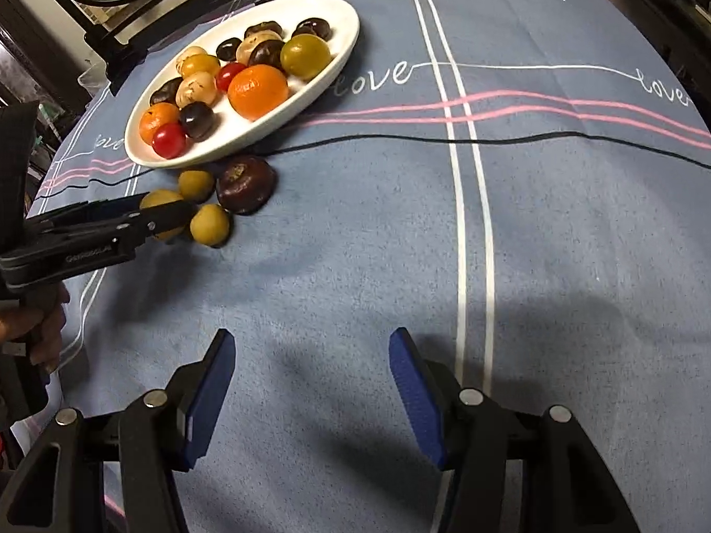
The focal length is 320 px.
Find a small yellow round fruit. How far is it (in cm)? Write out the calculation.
Location: (211, 224)
Opposite edges: (198, 242), (223, 209)
Apparent size = √((223 - 198)² + (242 - 209)²) = 41 px
Real size ≈ 2.7 cm
Distance = focal length · real size / apparent size = 320 · 2.7 / 41 = 21.1 cm
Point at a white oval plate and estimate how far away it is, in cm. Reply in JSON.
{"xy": [234, 141], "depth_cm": 20.1}
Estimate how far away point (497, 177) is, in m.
0.144
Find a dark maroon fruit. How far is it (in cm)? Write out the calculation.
Location: (246, 184)
Opposite edges: (228, 210), (263, 159)
Apparent size = √((263 - 228)² + (210 - 159)²) = 62 px
Real size ≈ 4.0 cm
Distance = focal length · real size / apparent size = 320 · 4.0 / 62 = 20.6 cm
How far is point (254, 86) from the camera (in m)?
0.207
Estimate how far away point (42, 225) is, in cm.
14.3
